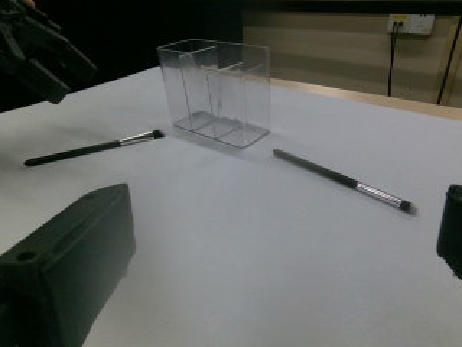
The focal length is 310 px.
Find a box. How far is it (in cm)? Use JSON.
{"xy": [217, 90], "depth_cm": 33.5}
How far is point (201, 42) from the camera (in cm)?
39.6
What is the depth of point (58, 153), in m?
0.36
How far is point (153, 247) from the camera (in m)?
0.24
